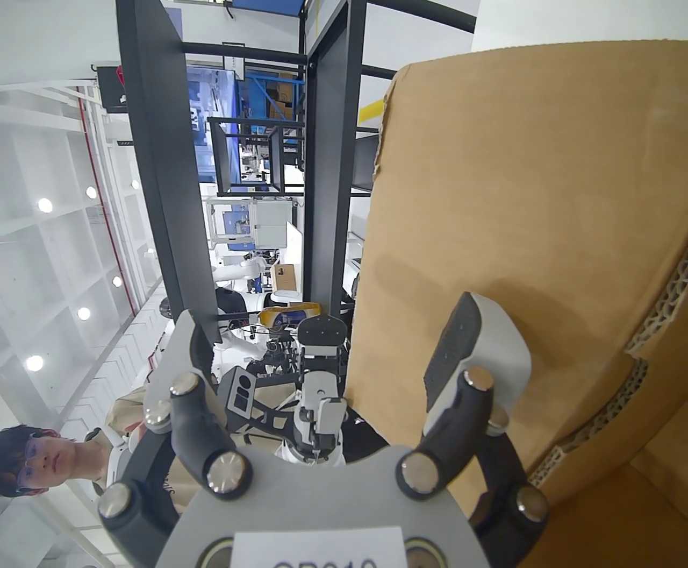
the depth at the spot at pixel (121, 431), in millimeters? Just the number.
762
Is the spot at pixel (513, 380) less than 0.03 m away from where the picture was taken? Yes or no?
no
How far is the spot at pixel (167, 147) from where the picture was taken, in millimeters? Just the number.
448
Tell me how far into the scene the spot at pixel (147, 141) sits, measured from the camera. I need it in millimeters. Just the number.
381
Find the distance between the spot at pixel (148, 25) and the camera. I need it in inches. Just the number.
14.0
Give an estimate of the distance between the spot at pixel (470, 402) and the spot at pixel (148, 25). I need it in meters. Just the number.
0.616
